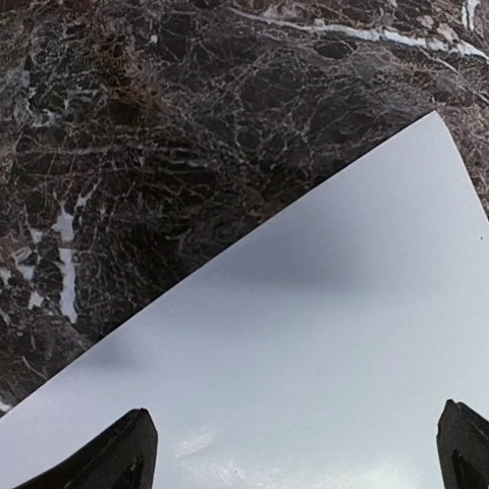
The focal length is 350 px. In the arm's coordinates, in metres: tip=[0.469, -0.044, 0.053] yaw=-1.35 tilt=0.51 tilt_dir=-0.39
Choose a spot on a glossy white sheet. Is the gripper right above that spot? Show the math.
Glossy white sheet: pixel (302, 364)
Going straight down, the gripper lands at: (269, 388)
Gap right in the picture ≈ 0.013 m
Gap up in the picture ≈ 0.008 m
Picture right, in the arm's axes = (cos(yaw), sin(yaw)) = (cos(-1.35), sin(-1.35)) = (0.219, -0.976)
Picture up, in the arm's axes = (-sin(yaw), cos(yaw)) = (0.976, 0.219)
Move = gap right * picture right + gap up * picture up = 0.013 * (0.219, -0.976) + 0.008 * (0.976, 0.219) = (0.011, -0.011) m
New position = tip + move = (0.469, -0.044) + (0.011, -0.011) = (0.480, -0.055) m
Length of the move = sqrt(0.011^2 + (-0.011)^2) = 0.016 m
Lined up (within 0.02 m)? 0.016 < 0.02, so yes
